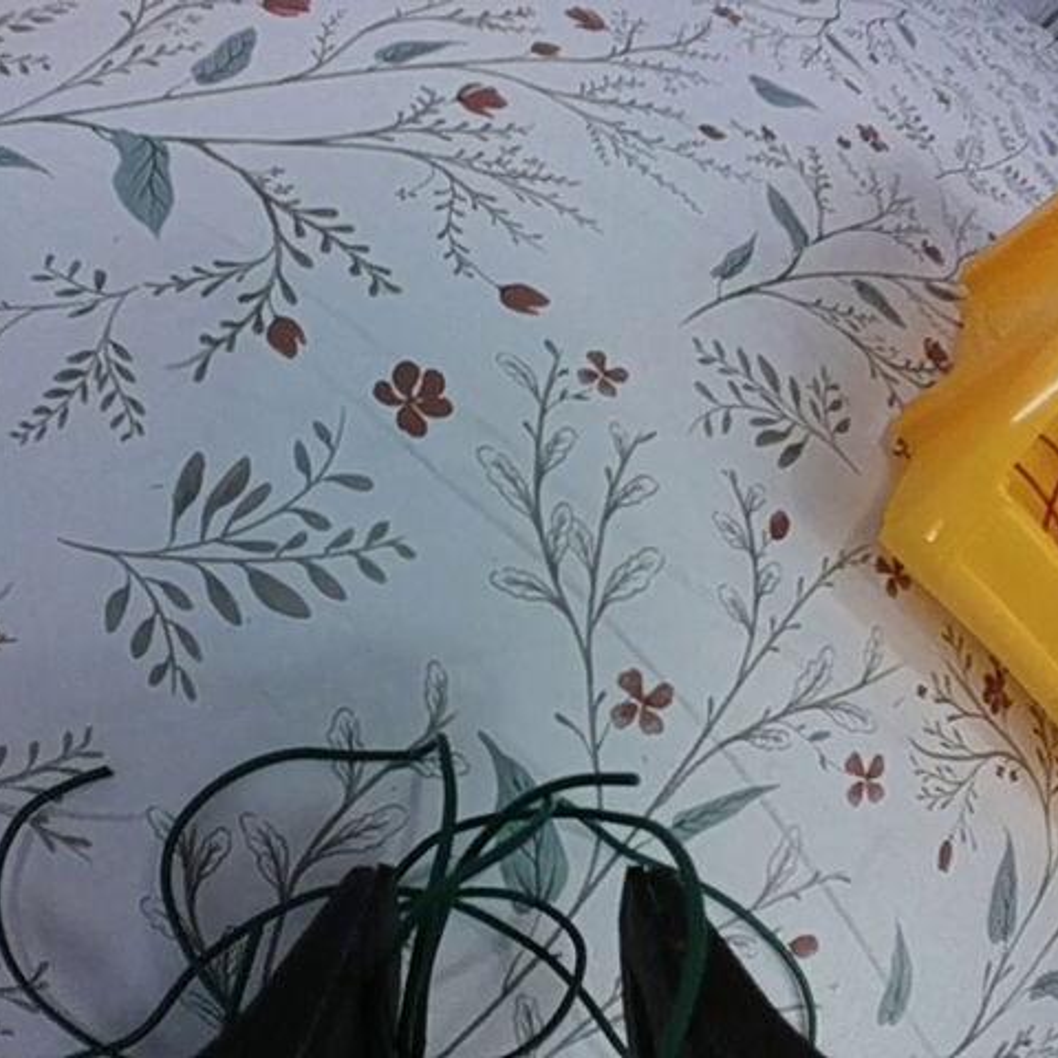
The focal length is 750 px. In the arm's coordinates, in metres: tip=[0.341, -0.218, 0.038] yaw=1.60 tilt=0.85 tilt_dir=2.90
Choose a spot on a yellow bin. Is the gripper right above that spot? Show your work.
Yellow bin: pixel (1056, 497)
Spot straight below the gripper: (453, 872)
Gap right in the image ~ 0.202 m
Gap up in the image ~ 0.096 m
Image right, in the arm's axes = (cos(yaw), sin(yaw)) = (cos(1.60), sin(1.60)) = (-0.029, 1.000)
Image up, in the arm's axes = (-sin(yaw), cos(yaw)) = (-1.000, -0.029)
Move = gap right * image right + gap up * image up = 0.202 * (-0.029, 1.000) + 0.096 * (-1.000, -0.029) = (-0.102, 0.199) m
Goal = tip + move = (0.341, -0.218) + (-0.102, 0.199) = (0.239, -0.019) m
Length of the move = sqrt((-0.102)**2 + 0.199**2) = 0.224 m
Lined up (within 0.02 m)? 0.224 >= 0.02, so no
